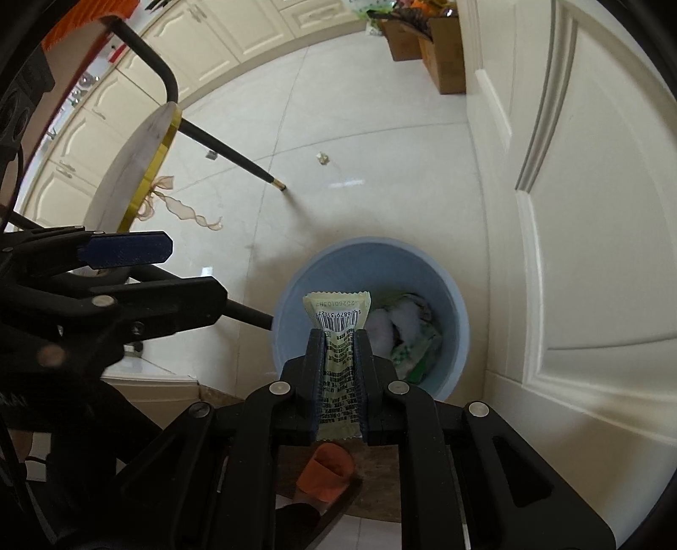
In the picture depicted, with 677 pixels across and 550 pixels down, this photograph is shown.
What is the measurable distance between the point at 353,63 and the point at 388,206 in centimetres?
75.3

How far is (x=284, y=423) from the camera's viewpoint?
0.230ft

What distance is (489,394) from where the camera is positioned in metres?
0.352

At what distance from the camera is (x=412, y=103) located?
0.657m

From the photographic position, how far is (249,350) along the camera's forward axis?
0.617 metres

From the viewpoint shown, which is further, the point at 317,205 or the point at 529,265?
the point at 317,205

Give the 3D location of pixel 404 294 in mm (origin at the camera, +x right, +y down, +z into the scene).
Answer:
(119, 39, 440)

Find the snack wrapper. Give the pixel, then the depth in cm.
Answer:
(337, 321), 12.7 cm

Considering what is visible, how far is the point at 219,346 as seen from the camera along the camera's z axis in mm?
655

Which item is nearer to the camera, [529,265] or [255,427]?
[255,427]

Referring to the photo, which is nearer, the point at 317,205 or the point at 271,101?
the point at 317,205

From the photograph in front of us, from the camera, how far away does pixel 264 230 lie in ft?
2.322

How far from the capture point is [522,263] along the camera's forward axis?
0.811ft

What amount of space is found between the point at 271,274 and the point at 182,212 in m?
0.277

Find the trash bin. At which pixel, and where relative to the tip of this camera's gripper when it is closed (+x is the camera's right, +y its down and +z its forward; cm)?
[295, 305], offset (-5.3, 0.7, 20.5)

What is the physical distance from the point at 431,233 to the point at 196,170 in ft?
3.263

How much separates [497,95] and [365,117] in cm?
50.1

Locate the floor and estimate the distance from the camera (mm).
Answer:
(381, 190), 612 mm

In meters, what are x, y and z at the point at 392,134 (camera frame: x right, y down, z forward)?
(0.158, -0.386, 0.649)

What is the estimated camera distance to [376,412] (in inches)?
2.97
